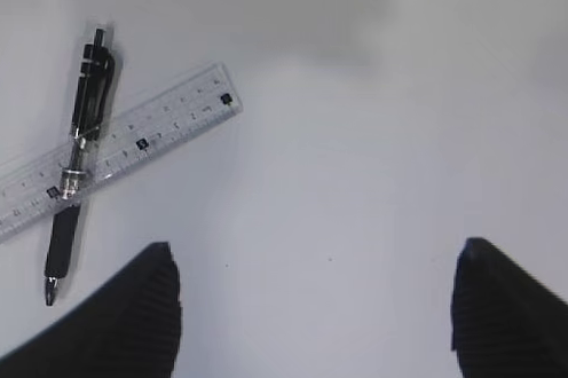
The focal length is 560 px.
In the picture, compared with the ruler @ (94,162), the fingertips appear lower.
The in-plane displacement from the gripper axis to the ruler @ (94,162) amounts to 4.4 inches to the left and 2.4 inches down.
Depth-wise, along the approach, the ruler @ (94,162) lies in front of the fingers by 6.7 inches.
